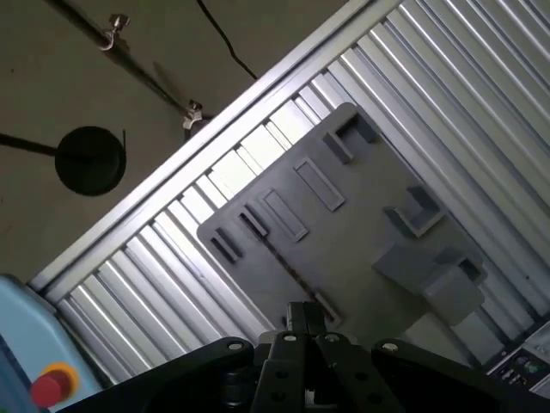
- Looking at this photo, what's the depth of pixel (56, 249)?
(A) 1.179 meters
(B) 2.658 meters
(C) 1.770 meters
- A
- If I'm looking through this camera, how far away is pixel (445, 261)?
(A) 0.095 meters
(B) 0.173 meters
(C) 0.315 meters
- C
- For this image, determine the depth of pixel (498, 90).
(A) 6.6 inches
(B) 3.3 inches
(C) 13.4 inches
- C
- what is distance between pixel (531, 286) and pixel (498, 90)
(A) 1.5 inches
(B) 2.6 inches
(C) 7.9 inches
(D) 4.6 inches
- C
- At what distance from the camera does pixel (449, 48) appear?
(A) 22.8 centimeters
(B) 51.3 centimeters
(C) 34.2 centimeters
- C
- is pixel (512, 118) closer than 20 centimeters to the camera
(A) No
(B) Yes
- A
